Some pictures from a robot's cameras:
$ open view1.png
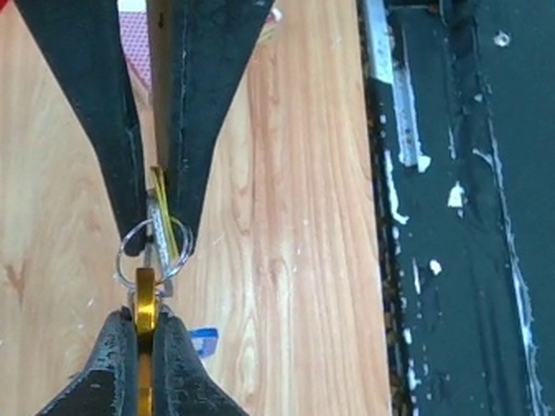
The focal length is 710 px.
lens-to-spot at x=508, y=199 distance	430mm
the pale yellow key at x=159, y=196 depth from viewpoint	165mm
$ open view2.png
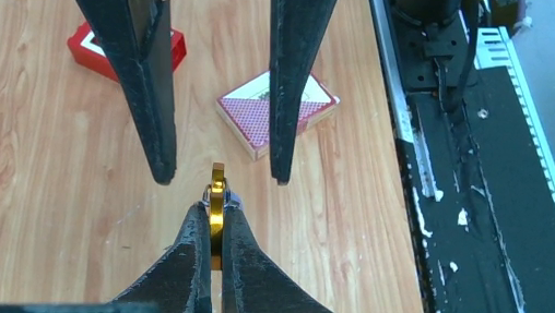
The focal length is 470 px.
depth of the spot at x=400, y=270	399mm
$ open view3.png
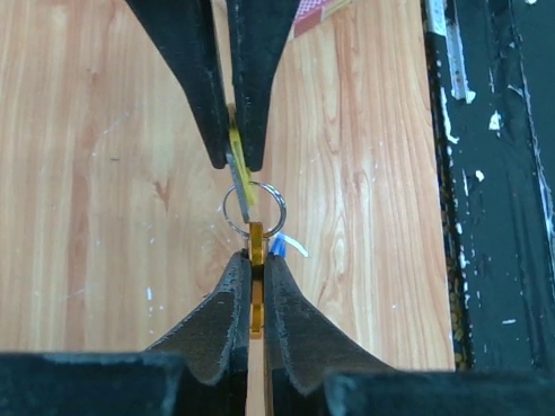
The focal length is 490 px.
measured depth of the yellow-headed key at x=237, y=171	149mm
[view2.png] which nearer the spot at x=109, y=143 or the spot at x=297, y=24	the spot at x=297, y=24
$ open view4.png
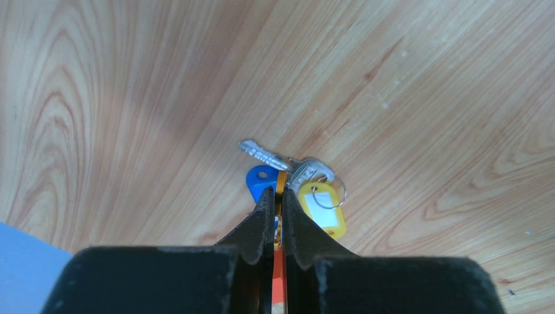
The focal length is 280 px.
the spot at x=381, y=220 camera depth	168mm
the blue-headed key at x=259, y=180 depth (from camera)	157mm
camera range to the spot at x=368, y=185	155mm
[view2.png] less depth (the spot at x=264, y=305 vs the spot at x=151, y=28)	the spot at x=264, y=305
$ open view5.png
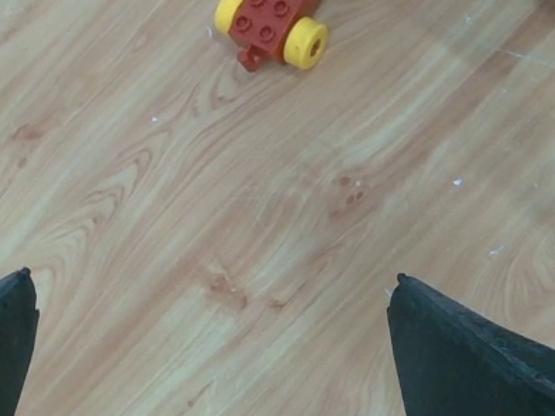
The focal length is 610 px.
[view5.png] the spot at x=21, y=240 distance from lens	396mm
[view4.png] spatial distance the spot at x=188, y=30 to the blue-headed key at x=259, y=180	81mm
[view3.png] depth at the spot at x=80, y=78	382mm
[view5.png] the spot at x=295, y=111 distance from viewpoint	357mm
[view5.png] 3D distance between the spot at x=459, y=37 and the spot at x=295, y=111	96mm
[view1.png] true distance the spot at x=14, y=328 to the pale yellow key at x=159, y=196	248mm
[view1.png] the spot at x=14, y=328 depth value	372mm
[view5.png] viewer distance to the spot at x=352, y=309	332mm
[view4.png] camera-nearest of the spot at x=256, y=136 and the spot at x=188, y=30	the spot at x=188, y=30
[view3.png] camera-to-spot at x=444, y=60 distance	381mm
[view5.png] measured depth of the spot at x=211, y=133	370mm
